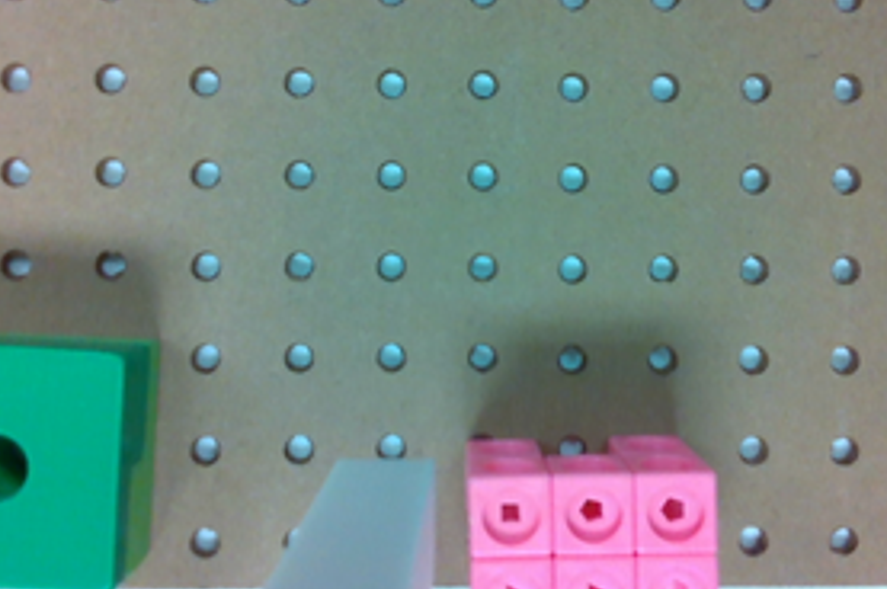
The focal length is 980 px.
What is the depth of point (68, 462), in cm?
23.9
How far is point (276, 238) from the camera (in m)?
0.27
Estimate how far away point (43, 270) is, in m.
0.27
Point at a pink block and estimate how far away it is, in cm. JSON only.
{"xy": [594, 484], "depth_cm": 23.4}
